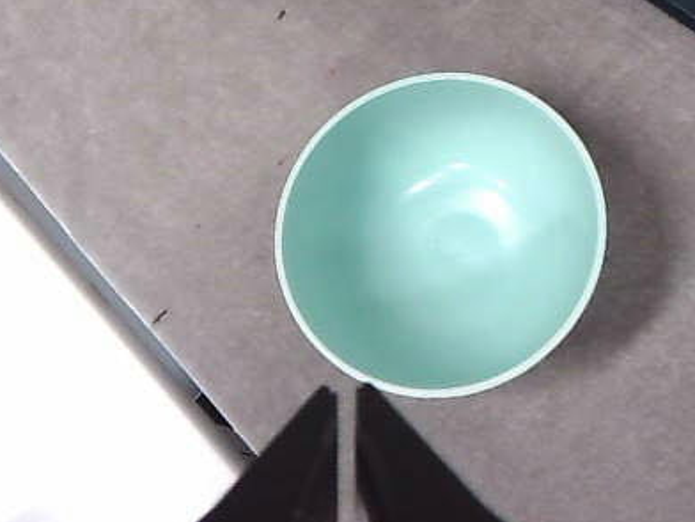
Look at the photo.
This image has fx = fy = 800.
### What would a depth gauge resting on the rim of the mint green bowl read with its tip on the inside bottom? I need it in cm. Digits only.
5

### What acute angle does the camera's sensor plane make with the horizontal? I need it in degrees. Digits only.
21

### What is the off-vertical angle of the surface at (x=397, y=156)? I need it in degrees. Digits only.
29

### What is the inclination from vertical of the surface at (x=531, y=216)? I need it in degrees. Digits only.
59

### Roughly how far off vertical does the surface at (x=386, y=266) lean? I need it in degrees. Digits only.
67

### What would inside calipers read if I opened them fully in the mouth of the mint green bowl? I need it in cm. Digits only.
11

